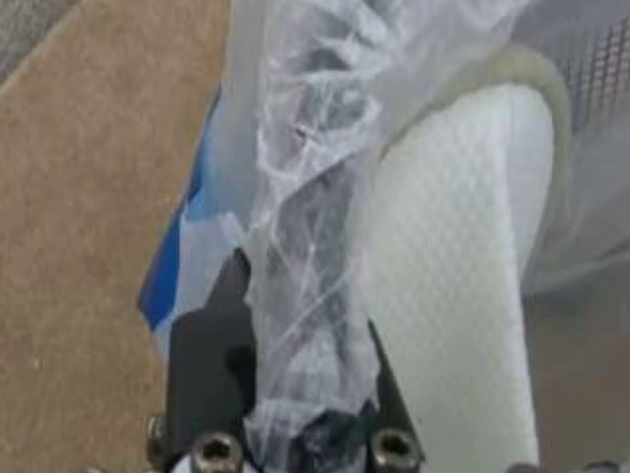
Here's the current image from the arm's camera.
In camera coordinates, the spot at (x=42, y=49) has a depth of 54 centimeters.
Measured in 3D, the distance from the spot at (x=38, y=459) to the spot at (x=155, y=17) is 33 centimeters.
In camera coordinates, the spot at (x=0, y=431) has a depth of 40 centimeters.
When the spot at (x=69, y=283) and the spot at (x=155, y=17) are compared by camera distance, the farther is the spot at (x=155, y=17).
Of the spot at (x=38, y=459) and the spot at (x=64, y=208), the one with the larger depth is the spot at (x=64, y=208).
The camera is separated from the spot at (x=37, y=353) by 43 centimeters.
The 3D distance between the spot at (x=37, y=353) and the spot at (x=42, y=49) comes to 22 centimeters.
